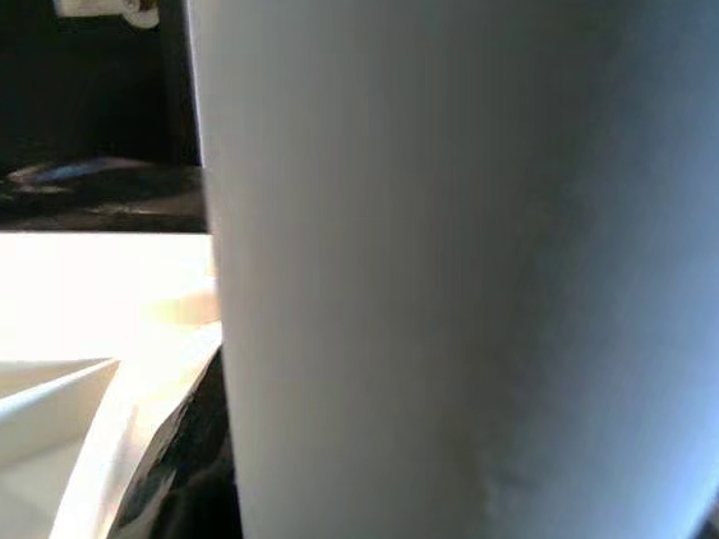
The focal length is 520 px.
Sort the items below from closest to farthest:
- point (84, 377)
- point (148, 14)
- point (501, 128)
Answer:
point (501, 128), point (84, 377), point (148, 14)

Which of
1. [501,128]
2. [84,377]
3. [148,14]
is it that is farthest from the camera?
[148,14]

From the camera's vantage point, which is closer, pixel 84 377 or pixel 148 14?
pixel 84 377

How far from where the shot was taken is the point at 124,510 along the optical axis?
6.2 centimetres

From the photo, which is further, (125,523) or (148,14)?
(148,14)

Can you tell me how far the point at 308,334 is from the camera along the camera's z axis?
0.192ft

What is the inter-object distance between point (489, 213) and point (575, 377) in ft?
0.066

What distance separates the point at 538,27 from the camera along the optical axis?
0.045 metres

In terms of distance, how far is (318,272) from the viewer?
5.6 cm

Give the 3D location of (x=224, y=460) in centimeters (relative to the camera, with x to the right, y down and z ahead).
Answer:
(-1.7, 2.4, 6.4)

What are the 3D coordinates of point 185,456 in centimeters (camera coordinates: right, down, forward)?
(-2.2, 2.3, 6.3)

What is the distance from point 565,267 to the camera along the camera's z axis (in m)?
0.051

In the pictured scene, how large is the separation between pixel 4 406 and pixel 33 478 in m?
0.046

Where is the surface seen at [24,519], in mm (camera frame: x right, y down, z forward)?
(-125, 93, 187)

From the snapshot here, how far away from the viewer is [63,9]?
0.598 metres

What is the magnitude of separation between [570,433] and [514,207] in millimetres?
26

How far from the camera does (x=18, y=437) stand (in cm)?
22.3

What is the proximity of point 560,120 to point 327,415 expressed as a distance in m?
0.040

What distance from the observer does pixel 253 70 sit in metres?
0.055

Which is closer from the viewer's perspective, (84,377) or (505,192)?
(505,192)

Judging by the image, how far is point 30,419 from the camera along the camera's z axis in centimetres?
23.0

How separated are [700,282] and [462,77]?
0.101 ft
